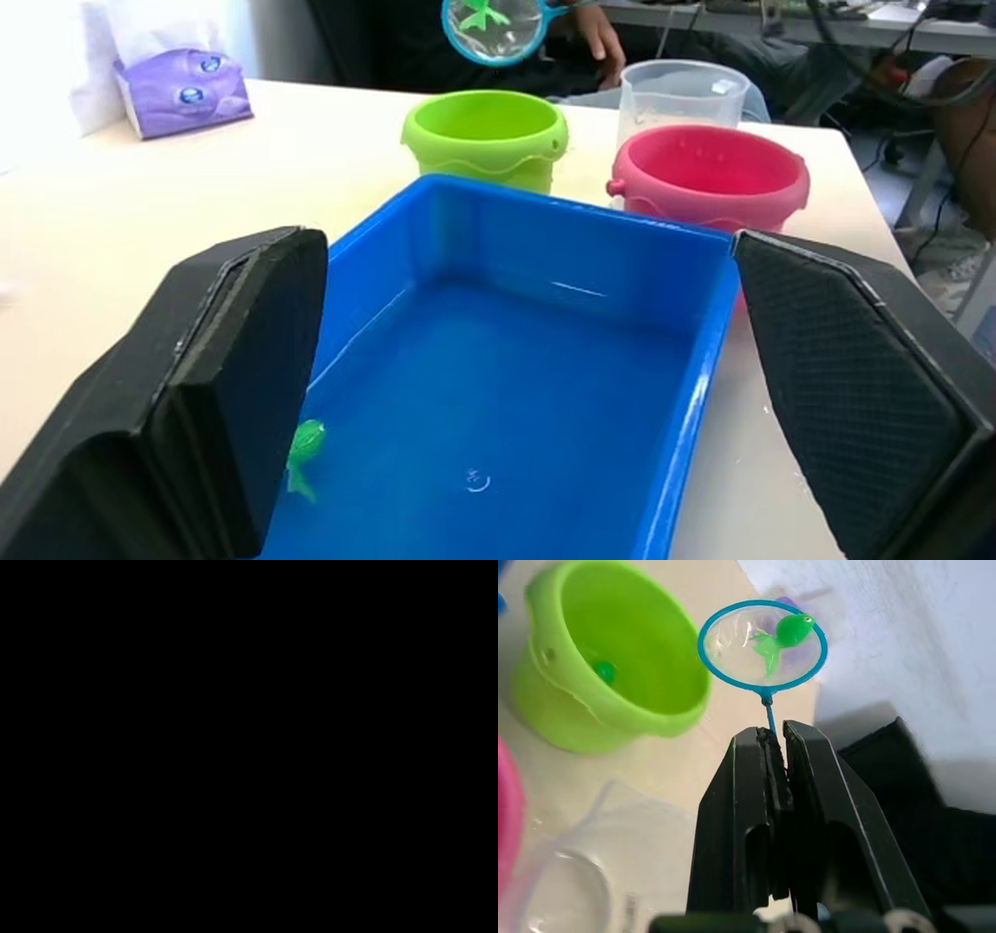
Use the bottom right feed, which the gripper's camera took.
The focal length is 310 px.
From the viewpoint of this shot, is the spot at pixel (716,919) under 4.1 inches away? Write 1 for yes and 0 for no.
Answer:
1
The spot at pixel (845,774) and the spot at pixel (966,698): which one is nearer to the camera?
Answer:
It looks like the spot at pixel (845,774) is nearer.
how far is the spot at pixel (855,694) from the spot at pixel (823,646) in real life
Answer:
About 25.2 inches.
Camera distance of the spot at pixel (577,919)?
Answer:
Looks like 8.1 inches.
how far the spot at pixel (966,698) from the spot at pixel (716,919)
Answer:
Best guess: 33.4 inches.
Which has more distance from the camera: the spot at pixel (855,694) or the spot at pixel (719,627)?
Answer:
The spot at pixel (855,694) is the more distant one.
